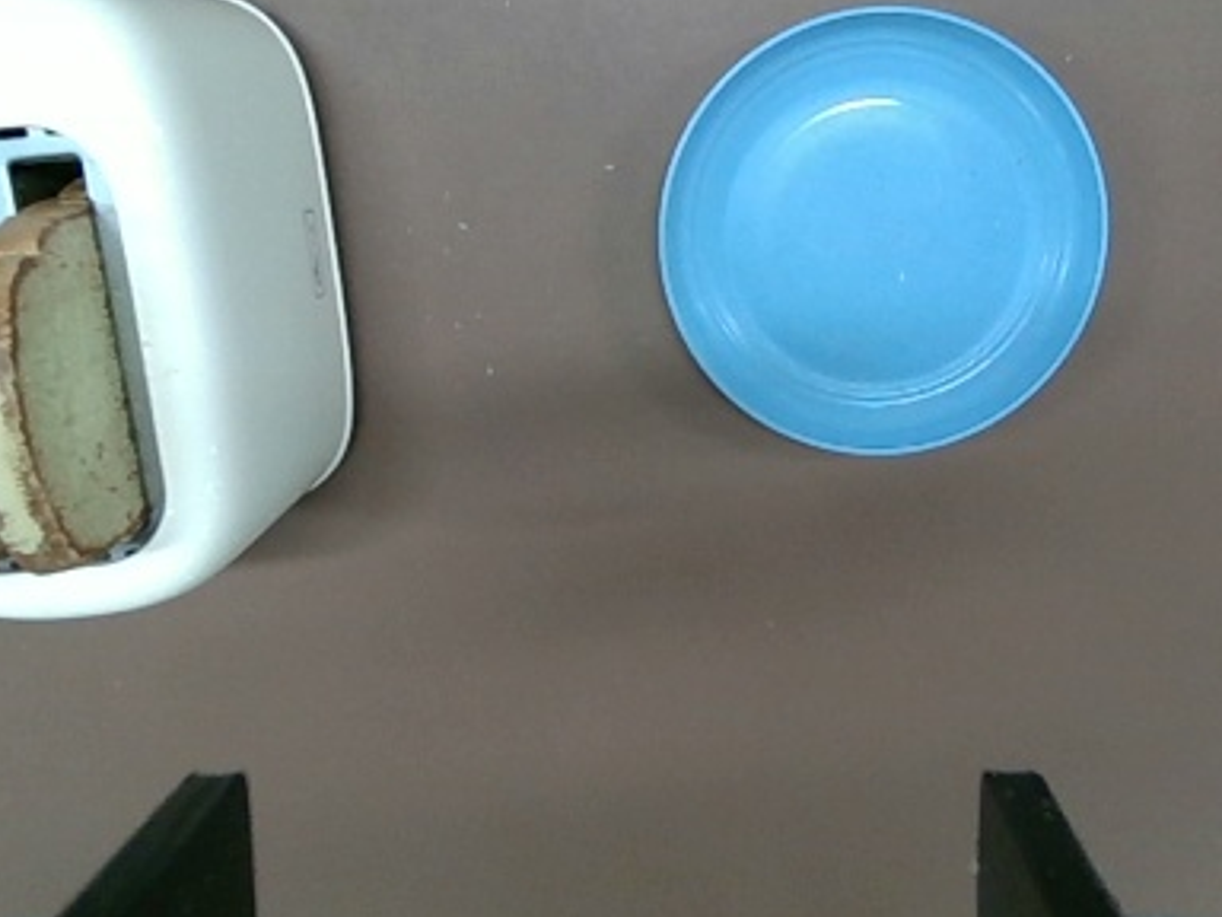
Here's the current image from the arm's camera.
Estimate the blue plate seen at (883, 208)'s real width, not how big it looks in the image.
0.199 metres

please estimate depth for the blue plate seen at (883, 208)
0.562 metres

